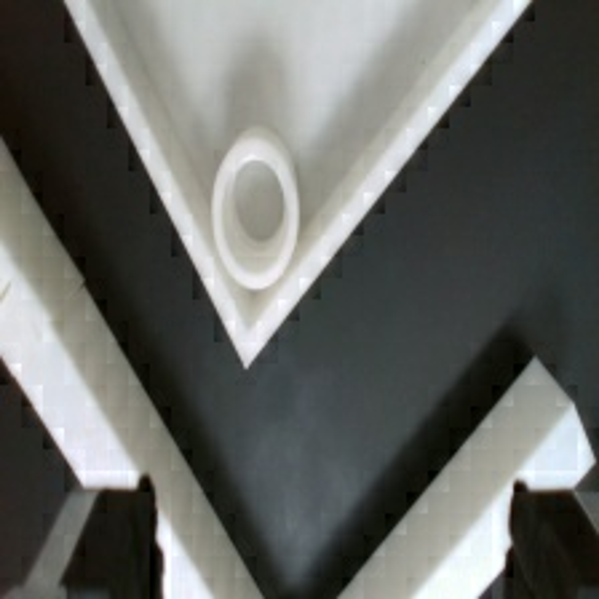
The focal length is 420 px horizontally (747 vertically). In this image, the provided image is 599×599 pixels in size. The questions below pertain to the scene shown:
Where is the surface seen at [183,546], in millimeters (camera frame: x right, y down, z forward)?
(-52, 62, 184)

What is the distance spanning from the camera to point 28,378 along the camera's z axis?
0.171 meters

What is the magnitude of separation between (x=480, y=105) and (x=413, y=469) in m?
0.102

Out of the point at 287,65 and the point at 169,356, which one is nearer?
the point at 287,65

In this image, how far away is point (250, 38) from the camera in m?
0.175

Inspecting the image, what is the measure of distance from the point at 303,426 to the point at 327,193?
65mm

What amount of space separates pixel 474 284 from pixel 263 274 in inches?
3.98

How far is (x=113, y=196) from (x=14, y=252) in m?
0.039

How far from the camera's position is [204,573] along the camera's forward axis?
0.188 meters

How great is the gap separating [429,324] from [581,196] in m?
0.075

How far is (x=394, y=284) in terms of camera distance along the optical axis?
196mm

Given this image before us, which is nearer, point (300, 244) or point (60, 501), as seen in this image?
point (300, 244)

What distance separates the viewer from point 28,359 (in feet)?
0.556

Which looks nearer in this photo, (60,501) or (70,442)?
(70,442)

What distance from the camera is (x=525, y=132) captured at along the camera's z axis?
18.6cm

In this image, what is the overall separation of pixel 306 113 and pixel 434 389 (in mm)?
97

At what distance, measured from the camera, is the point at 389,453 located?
0.210 metres

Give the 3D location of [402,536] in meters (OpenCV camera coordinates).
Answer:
(0.049, 0.067, 0.209)

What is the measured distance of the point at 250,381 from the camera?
20.1 centimetres

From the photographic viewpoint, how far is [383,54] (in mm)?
178

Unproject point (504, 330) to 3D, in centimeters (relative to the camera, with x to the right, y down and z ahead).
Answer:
(9.5, 1.0, 20.2)
